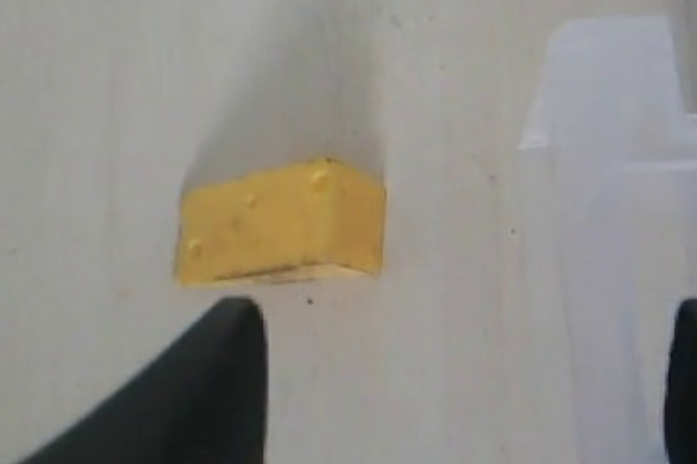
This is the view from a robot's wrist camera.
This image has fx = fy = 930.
real length of the yellow sponge (mm): 70
the yellow sponge width across (mm): 36
